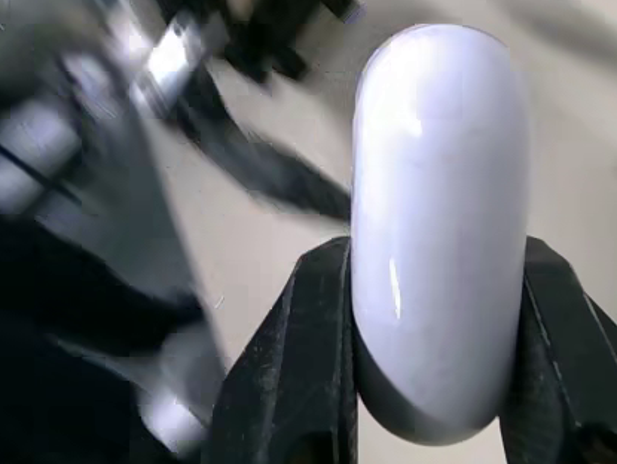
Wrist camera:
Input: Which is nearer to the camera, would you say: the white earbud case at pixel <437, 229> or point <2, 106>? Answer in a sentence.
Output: In the comparison between the white earbud case at pixel <437, 229> and point <2, 106>, the closer to the camera is the white earbud case at pixel <437, 229>.
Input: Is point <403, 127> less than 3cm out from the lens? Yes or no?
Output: No
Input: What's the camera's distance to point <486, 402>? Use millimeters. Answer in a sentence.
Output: Point <486, 402> sits 67mm from the camera.
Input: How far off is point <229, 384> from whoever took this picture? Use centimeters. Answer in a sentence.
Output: Along the camera's viewing axis, point <229, 384> is 6.5cm out.
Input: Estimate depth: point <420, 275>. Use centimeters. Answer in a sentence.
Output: From the lens, point <420, 275> is about 6.4cm away.
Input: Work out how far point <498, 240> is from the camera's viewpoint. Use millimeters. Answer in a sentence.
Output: Seen from the camera, point <498, 240> lies at a depth of 65mm.
